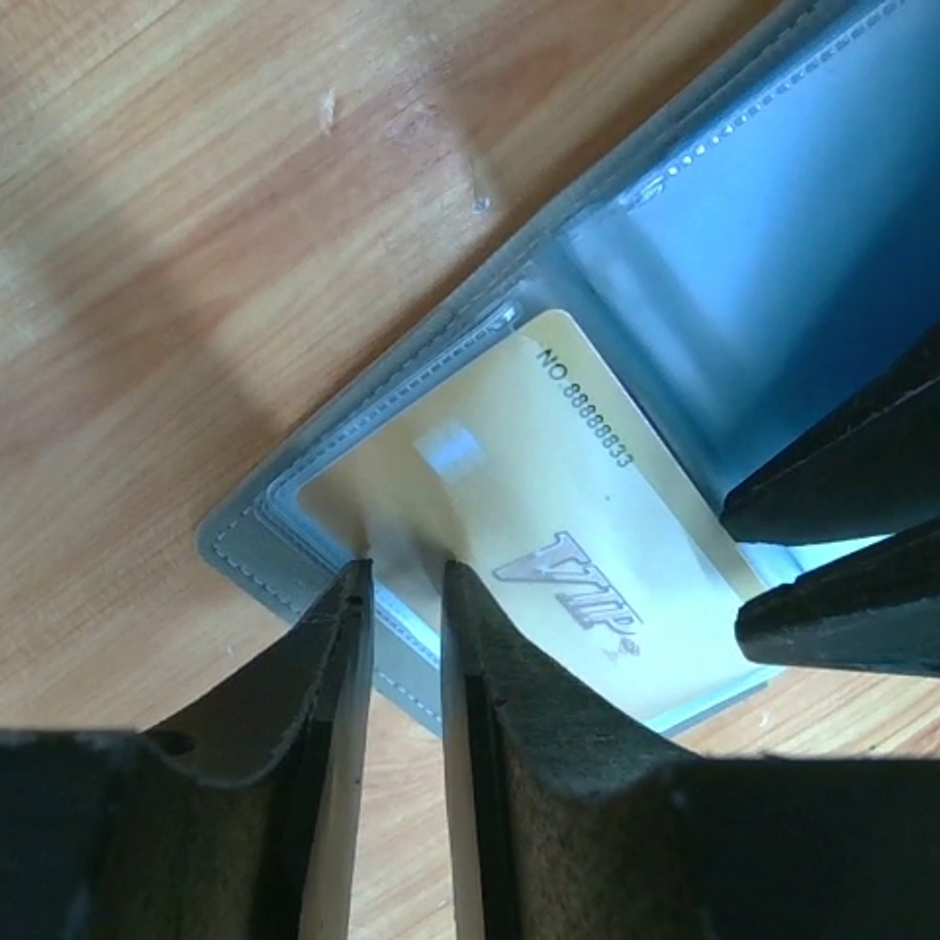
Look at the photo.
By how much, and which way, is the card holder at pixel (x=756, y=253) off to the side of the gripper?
right by 5.6 cm

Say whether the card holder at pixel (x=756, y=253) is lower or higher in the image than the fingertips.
higher

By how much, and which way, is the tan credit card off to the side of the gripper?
right by 2.0 cm

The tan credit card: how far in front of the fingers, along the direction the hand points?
about 1.0 cm

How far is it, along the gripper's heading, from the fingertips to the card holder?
about 3.1 cm

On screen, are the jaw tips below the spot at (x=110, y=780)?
no

